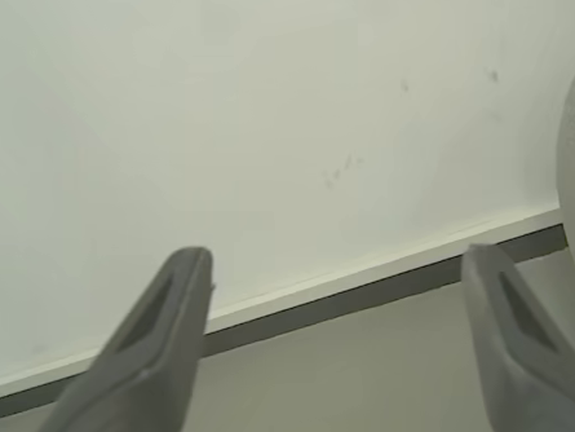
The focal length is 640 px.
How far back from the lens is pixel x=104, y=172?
approximately 72.7cm

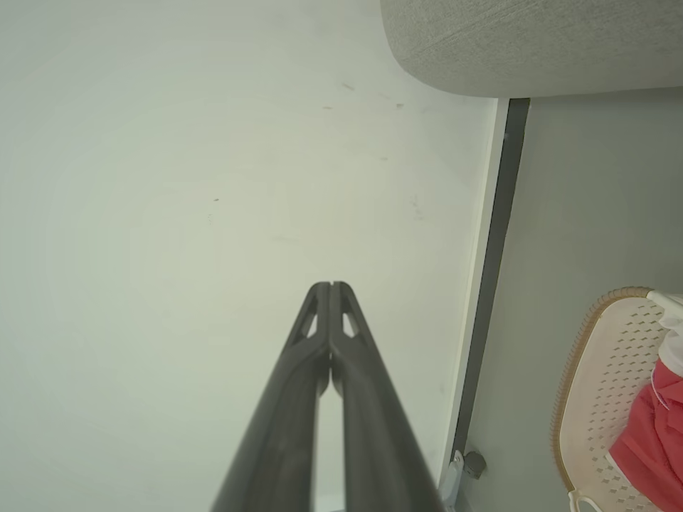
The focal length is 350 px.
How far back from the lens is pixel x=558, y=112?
approximately 58.3cm

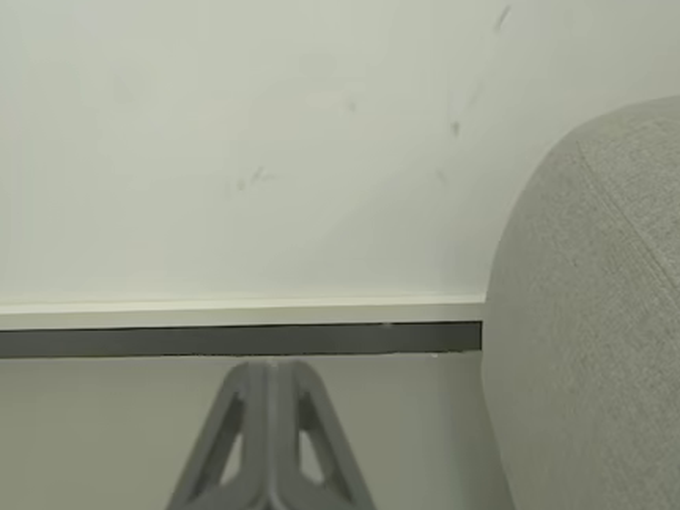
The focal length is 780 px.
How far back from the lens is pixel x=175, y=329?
approximately 79.2cm

